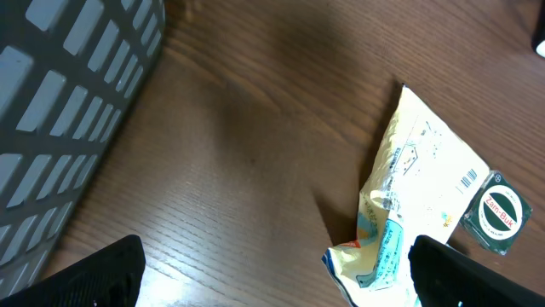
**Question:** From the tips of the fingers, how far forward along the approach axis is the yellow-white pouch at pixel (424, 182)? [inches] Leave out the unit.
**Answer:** 5.6

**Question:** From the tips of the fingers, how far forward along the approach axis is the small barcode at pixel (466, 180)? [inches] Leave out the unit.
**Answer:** 6.1

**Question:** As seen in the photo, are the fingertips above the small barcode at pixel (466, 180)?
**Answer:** no

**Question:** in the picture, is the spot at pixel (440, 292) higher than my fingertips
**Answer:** no

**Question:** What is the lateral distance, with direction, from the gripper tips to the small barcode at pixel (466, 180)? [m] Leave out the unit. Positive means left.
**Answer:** -0.184

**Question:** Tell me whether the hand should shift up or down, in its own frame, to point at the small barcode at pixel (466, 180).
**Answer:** down

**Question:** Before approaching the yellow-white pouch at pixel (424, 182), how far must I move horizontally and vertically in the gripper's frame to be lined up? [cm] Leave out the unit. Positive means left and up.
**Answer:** (-13.6, -6.0)

